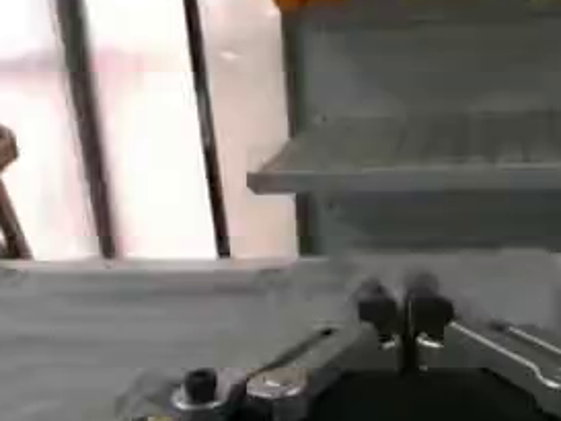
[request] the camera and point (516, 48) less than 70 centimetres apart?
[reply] No
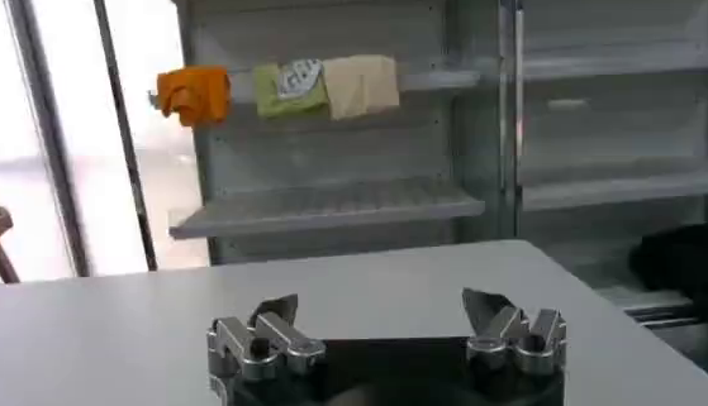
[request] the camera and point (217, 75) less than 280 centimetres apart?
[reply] Yes
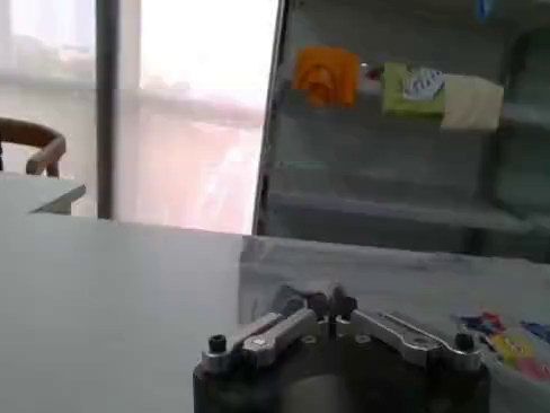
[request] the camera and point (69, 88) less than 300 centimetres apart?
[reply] Yes
